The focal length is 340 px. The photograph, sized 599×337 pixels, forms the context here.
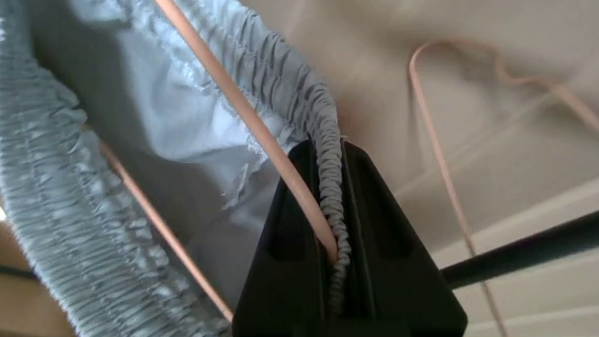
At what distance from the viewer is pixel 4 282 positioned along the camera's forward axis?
0.774 m

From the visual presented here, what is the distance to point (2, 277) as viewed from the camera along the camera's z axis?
777 mm

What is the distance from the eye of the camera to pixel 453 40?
11.06 inches

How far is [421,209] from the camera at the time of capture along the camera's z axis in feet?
1.845

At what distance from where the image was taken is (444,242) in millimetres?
681

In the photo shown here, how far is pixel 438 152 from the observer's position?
416mm
